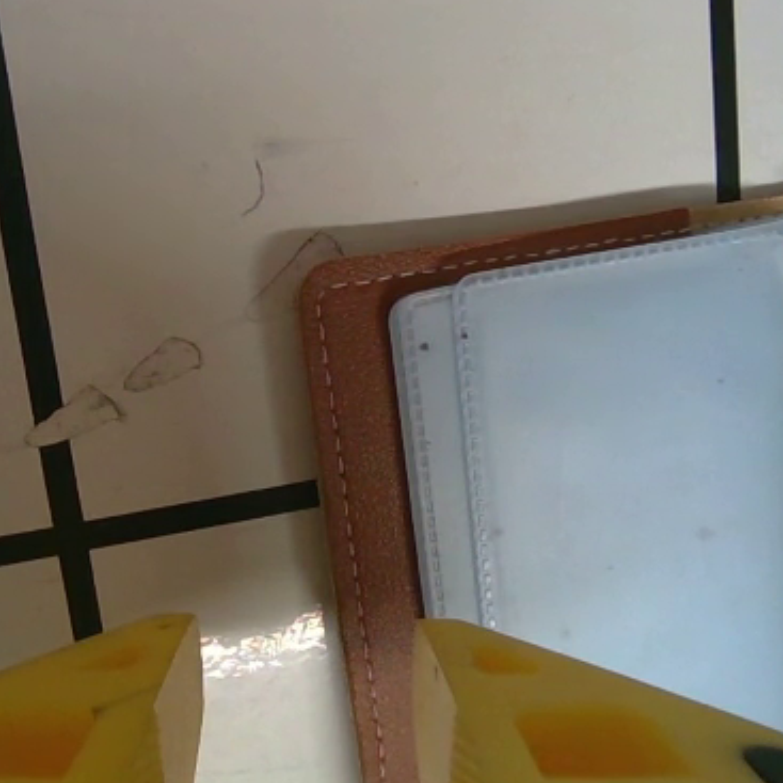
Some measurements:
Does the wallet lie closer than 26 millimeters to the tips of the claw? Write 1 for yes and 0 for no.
0

